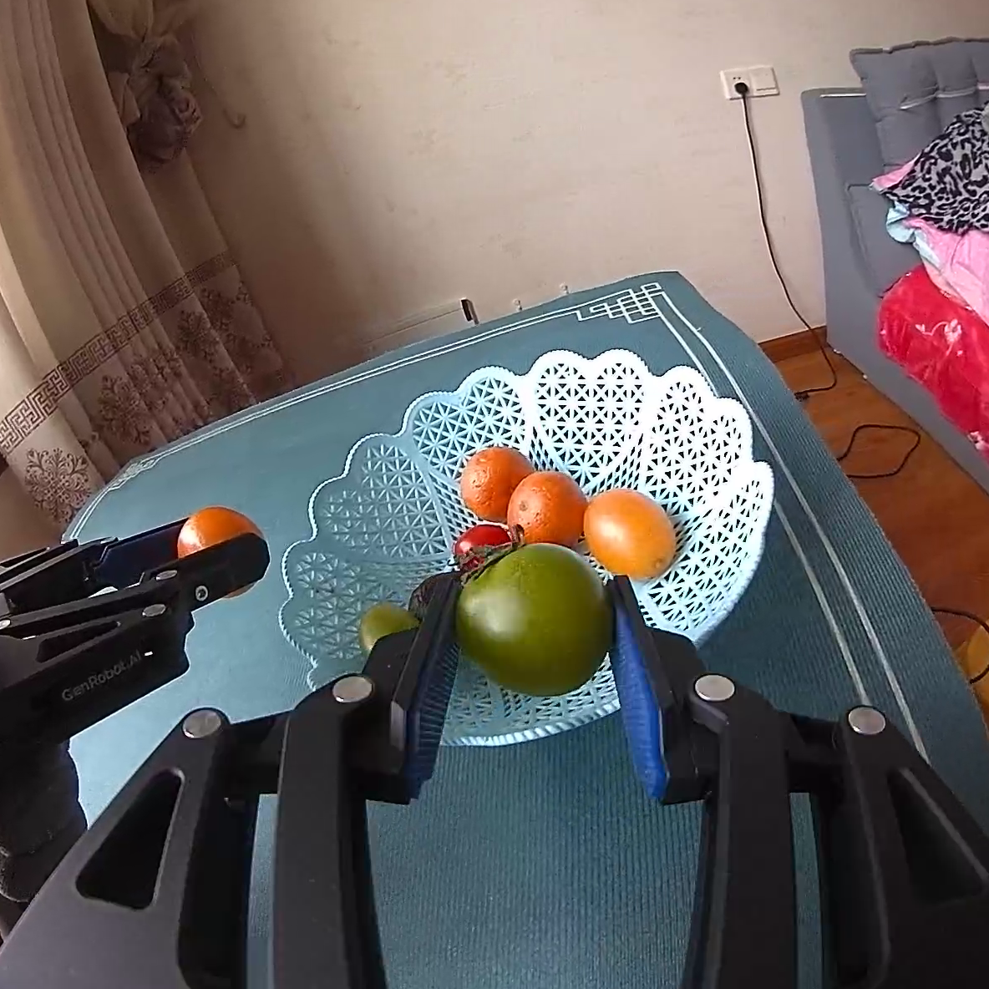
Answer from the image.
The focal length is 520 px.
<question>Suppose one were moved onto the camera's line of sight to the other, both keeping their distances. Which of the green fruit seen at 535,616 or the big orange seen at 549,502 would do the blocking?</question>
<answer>the green fruit</answer>
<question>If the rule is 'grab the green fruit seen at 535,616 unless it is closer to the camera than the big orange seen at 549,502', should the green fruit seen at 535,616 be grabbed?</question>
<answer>no</answer>
